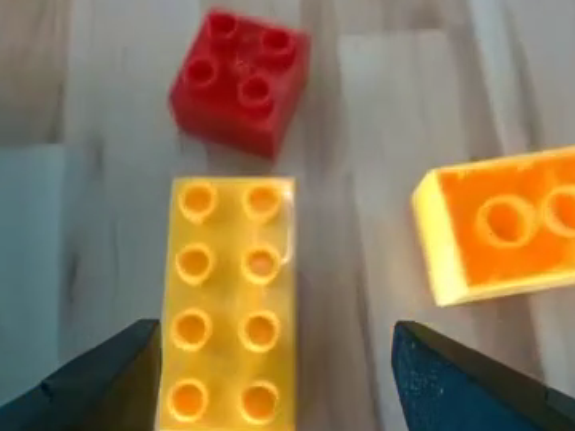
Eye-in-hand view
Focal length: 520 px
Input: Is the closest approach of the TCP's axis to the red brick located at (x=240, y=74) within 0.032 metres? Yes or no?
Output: no
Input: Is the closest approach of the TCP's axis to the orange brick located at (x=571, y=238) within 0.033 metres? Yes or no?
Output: no
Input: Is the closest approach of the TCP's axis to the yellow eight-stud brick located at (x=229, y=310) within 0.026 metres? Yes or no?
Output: yes
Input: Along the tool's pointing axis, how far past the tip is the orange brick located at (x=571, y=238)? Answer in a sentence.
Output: Moving straight along its axis, the tool tip reaches the level of the orange brick located at (x=571, y=238) after 0.020 metres.
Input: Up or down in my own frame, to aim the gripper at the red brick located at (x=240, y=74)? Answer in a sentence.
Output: In the tool frame, pointing straight at the red brick located at (x=240, y=74) requires the gripper to move up.
